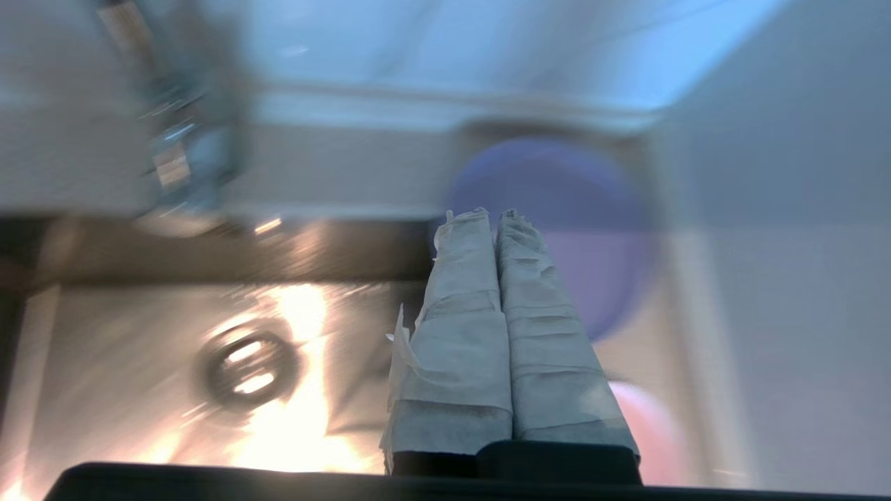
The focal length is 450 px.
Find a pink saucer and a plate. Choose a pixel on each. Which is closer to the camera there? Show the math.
Pink saucer: pixel (647, 432), depth ≈ 38.7 cm
Plate: pixel (557, 209), depth ≈ 43.7 cm
Compare the depths: 38.7 < 43.7
Closer: pink saucer
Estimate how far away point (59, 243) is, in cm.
38.3
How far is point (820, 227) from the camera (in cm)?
32.8
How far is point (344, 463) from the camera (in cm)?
55.4
